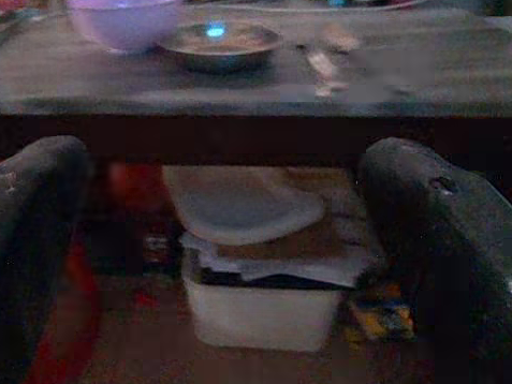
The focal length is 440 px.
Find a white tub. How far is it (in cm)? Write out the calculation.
Pixel: (264, 291)
Opposite edges: (188, 294), (330, 331)
Size in pixels = √((330 − 188)² + (331 − 294)²) = 147 px
True size ≈ 28.0 cm
Distance from the camera = focal length × true size ÷ size in pixels = 440 × 28.0 ÷ 147 = 83.8 cm
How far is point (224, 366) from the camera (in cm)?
84.3
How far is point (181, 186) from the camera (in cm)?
88.8
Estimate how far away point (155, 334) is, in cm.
89.8
